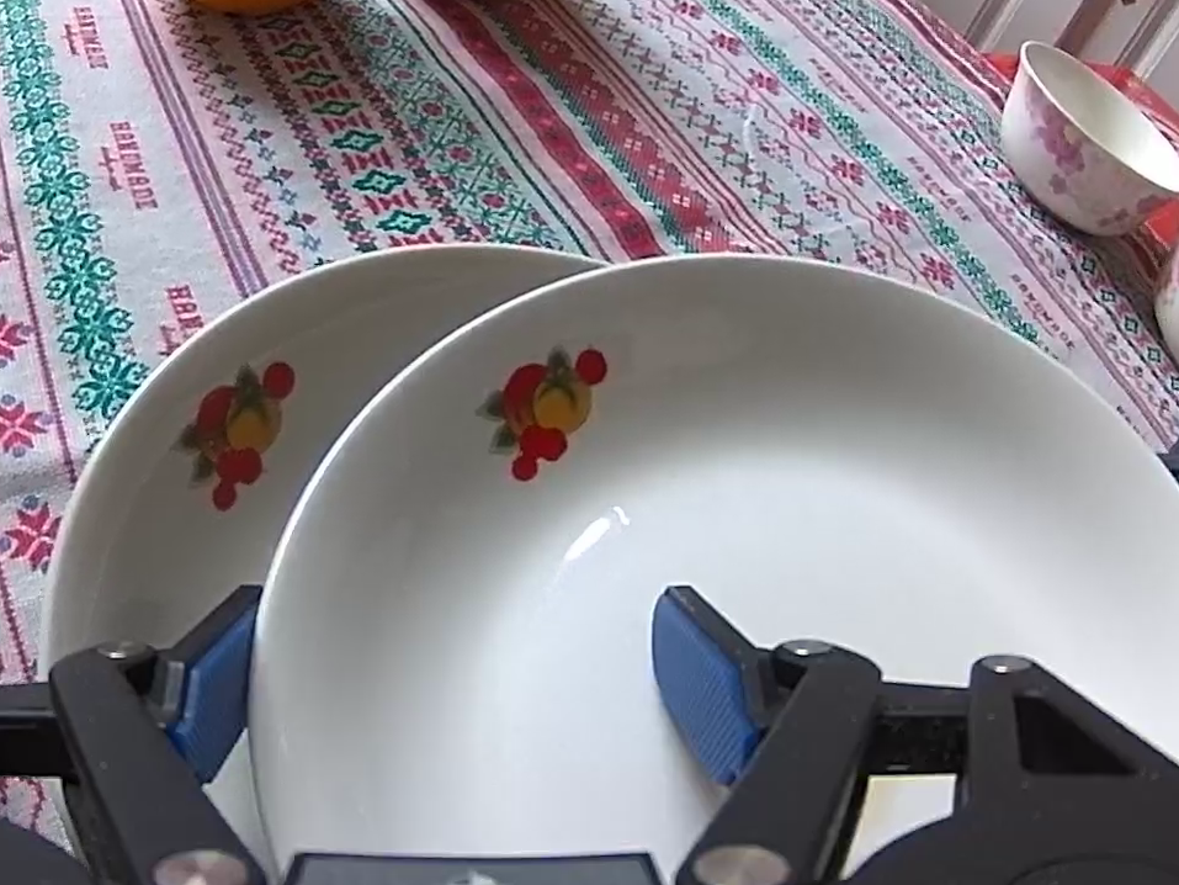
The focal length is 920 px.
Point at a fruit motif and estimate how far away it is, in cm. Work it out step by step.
Position in the image: (540, 407)
Opposite edges: (521, 366), (572, 433)
Apparent span = √((572 − 521)² + (433 − 366)²) = 84 px
Real span ≈ 1.6 cm
Depth = focal length × real span / apparent span = 920 × 1.6 / 84 = 17.5 cm
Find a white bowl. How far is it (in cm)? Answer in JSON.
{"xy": [1081, 146], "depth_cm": 33.1}
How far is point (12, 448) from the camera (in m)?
0.19
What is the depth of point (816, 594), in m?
0.17
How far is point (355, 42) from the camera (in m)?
0.31
